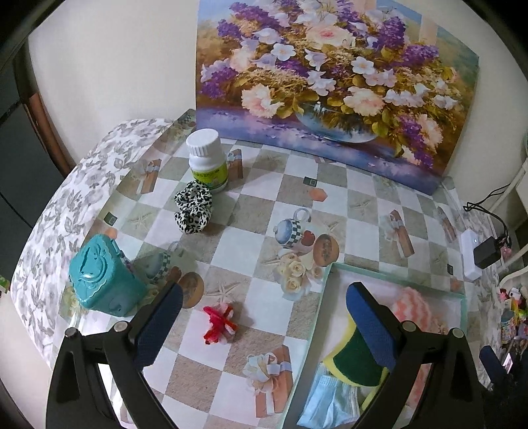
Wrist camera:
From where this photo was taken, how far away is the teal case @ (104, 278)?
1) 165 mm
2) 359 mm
1) 165 mm
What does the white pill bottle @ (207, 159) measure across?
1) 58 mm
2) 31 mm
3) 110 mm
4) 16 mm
1) 58 mm
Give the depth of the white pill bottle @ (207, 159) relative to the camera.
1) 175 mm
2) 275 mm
2) 275 mm
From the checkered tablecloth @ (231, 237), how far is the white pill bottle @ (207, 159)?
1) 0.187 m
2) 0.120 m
2) 0.120 m
